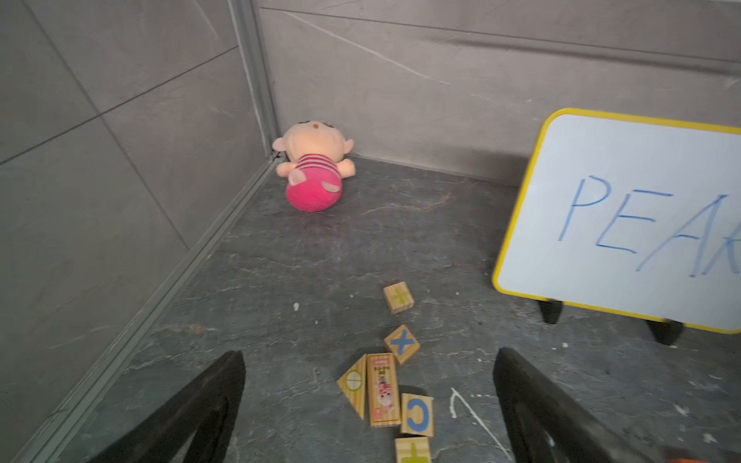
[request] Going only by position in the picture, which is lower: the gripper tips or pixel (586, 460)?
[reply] pixel (586, 460)
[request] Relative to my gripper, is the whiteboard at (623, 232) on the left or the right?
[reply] right
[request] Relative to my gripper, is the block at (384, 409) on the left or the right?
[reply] right
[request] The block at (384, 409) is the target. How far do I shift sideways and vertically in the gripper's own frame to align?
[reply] 1.4 centimeters right / 17.7 centimeters down
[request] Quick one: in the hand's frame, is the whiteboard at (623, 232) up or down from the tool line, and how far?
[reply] 5.5 centimeters down
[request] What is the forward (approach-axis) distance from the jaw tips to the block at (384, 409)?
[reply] about 8.4 centimeters
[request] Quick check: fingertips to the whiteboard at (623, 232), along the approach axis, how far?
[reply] about 19.1 centimeters
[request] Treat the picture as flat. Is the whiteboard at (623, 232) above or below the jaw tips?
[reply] above
